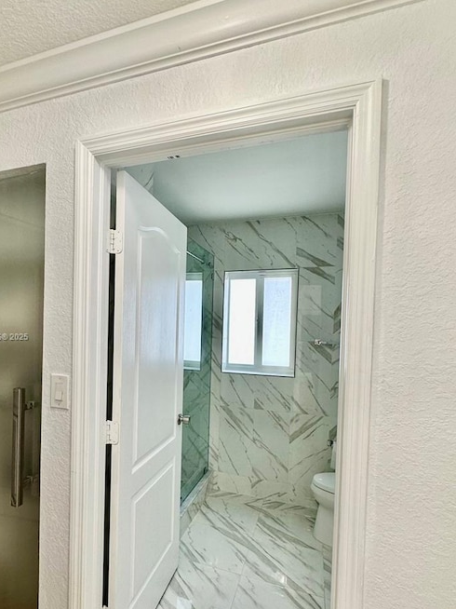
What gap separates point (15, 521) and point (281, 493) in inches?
86.7

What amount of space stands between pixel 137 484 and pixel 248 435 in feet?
5.67

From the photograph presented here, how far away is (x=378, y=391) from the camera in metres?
0.92

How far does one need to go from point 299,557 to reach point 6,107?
2.90 metres

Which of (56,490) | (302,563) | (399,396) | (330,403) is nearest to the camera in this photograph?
(399,396)

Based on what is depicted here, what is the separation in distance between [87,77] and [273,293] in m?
2.12

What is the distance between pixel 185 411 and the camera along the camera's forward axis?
244cm

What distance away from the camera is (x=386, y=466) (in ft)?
2.94

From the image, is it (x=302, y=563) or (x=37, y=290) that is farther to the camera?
(x=302, y=563)

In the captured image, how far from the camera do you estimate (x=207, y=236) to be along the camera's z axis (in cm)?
319

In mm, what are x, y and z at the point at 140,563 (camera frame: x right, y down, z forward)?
(-406, 1195, 1370)

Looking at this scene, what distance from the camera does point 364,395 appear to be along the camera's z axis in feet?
2.99

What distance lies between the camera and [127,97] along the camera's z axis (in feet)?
3.99

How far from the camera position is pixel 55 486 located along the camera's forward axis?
45.7 inches

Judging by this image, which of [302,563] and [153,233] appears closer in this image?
[153,233]

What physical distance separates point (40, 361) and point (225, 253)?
83.6 inches

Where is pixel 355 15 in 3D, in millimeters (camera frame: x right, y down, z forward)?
(342, -779, 1015)

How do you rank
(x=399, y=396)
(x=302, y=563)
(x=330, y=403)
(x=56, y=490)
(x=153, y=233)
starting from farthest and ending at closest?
(x=330, y=403)
(x=302, y=563)
(x=153, y=233)
(x=56, y=490)
(x=399, y=396)

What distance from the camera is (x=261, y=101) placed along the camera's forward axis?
106 cm

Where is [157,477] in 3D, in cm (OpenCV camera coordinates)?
(-36, 89, 158)

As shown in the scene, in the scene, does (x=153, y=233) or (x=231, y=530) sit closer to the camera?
(x=153, y=233)

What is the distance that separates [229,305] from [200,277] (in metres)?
0.47

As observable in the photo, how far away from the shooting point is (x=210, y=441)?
119 inches
